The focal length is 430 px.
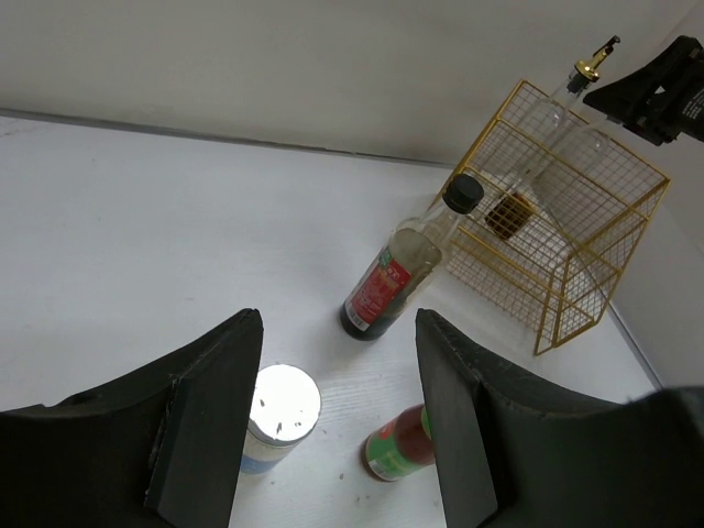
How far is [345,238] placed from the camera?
625 mm

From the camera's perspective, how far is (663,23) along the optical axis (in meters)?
0.747

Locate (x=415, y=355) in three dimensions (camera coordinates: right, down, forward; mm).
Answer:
(77, 110, 551)

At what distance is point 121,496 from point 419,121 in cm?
77.9

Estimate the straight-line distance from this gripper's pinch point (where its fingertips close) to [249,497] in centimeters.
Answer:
32.0

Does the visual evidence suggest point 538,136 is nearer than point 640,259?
Yes

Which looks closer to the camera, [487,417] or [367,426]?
[487,417]

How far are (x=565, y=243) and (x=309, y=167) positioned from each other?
52.0 cm

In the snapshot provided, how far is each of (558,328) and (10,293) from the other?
26.28 inches

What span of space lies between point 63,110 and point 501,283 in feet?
2.223

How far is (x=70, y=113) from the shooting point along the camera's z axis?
0.569 metres

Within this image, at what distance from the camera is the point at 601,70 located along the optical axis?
0.792 m

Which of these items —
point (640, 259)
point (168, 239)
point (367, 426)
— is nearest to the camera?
point (367, 426)

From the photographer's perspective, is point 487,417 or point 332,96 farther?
point 332,96

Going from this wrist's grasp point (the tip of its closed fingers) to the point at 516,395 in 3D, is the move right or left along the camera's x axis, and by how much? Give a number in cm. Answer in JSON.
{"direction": "right", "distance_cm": 3.3}

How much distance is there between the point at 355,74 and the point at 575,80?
305mm

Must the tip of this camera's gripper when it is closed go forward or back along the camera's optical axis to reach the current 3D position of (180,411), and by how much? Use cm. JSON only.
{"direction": "back", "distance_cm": 6.9}

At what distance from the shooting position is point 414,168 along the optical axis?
0.797 metres

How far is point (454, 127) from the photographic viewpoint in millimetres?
804

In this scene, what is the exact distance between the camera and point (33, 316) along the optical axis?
0.410 meters

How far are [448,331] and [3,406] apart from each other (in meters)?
0.417

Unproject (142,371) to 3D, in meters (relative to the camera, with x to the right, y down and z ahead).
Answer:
(-0.045, 0.022, 0.091)

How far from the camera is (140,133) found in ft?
1.949

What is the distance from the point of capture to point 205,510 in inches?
3.67

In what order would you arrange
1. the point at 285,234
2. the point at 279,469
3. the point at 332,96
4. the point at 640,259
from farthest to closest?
1. the point at 640,259
2. the point at 332,96
3. the point at 285,234
4. the point at 279,469

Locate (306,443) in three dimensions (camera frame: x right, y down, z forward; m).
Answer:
(-0.049, 0.176, 0.436)

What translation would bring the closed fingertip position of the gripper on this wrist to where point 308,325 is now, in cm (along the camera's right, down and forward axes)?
(-5.0, 5.0, 36.9)
